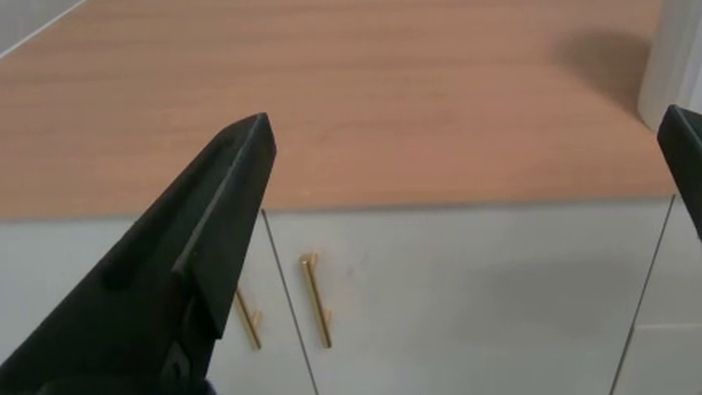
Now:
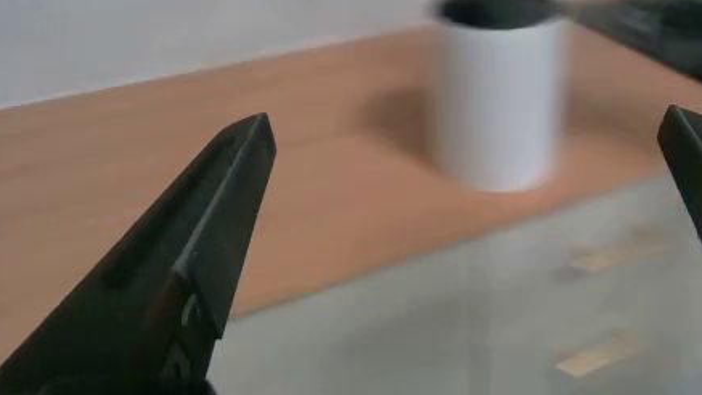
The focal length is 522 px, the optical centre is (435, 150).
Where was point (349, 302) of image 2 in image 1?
[507, 229]
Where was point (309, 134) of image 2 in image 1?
[501, 56]
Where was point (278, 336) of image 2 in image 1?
[428, 242]
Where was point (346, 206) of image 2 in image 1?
[527, 129]
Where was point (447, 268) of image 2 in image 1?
[624, 227]
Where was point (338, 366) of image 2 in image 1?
[476, 297]
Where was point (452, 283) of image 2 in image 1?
[623, 246]
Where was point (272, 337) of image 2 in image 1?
[421, 241]
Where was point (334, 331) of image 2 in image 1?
[484, 257]
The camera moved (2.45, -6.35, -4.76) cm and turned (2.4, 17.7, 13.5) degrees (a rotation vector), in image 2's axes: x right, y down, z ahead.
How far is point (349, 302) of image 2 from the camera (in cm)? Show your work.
Same point in image 1: (507, 229)
Lens distortion: small
Corrected for the turn = (507, 229) rotated by (-2.4, -17.7, -13.5) degrees = (365, 251)
Shift in y = 251 − 302 = -51 px
Pixels from centre = 251 − 150 = 101 px
Depth = (focal length × move down − pixels from centre × move ahead) ÷ shift = (522 × (-6.35) − 101 × (-4.76)) ÷ (-51) = (-3314.7 − (-480.76)) ÷ (-51) = -2833.94 ÷ (-51) = 55.6 cm
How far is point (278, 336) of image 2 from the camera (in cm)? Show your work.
Same point in image 1: (428, 242)
Lens distortion: small
Corrected for the turn = (428, 242) rotated by (-2.4, -17.7, -13.5) degrees = (288, 288)
Shift in y = 288 − 336 = -48 px
Pixels from centre = 288 − 150 = 138 px
Depth = (focal length × move down − pixels from centre × move ahead) ÷ shift = (522 × (-6.35) − 138 × (-4.76)) ÷ (-48) = (-3314.7 − (-656.88)) ÷ (-48) = -2657.82 ÷ (-48) = 55.4 cm
